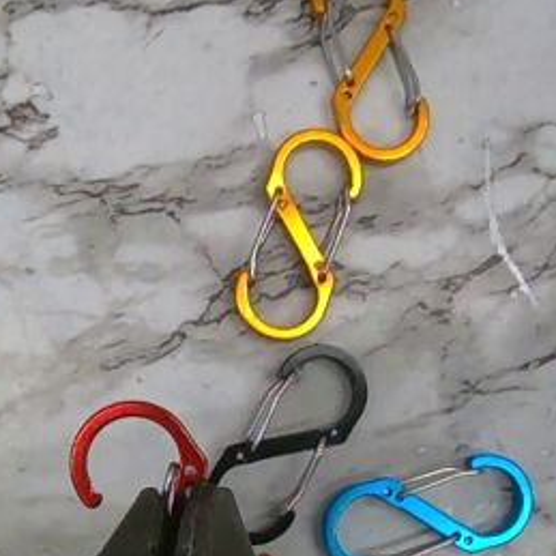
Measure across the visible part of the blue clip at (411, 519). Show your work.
Physical size: about 5.1 cm
Opposite edges: (325, 542), (531, 489)
Apparent size = sqrt((531 - 325)^2 + (542 - 489)^2) = 213 px
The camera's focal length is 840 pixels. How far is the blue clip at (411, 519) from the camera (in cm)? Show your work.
Distance from the camera = focal length * physical size / apparent size = 840 * 5.1 / 213 = 20.1 cm
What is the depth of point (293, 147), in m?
0.197
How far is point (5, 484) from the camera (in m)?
0.194
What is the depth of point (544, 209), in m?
0.208
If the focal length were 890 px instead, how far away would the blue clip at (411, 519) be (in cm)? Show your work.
Distance from the camera = focal length * physical size / apparent size = 890 * 5.1 / 213 = 21.3 cm
